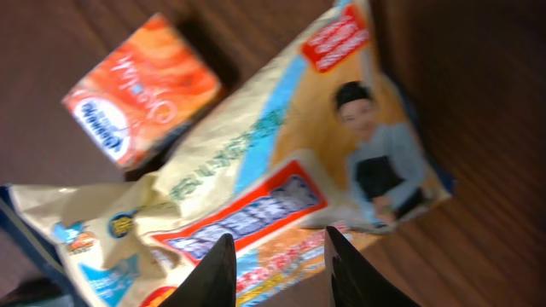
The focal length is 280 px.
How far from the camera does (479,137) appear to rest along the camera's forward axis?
6.48 inches

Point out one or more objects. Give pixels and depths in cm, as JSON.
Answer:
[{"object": "small orange carton", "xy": [141, 89], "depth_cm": 14.0}, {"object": "crinkled snack bag", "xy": [281, 171], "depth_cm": 11.9}]

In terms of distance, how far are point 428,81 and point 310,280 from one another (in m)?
0.14

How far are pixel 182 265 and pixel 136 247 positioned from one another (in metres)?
0.03

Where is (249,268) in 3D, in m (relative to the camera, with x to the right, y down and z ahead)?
(-0.011, 0.061, 0.145)

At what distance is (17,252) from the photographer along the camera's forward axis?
18.0 centimetres

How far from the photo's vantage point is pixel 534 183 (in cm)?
16.5

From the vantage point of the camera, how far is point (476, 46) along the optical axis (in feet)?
0.53

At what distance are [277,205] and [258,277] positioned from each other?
0.05m

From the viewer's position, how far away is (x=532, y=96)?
16.2 cm

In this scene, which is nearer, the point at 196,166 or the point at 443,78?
the point at 196,166

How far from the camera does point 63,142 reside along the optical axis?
0.568 feet

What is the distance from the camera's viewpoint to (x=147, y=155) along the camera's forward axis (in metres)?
0.15

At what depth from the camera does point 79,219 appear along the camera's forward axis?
0.393ft

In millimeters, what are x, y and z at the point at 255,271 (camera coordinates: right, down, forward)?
(-8, 63, 147)

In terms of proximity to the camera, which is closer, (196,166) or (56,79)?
(196,166)

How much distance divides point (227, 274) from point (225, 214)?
43 millimetres
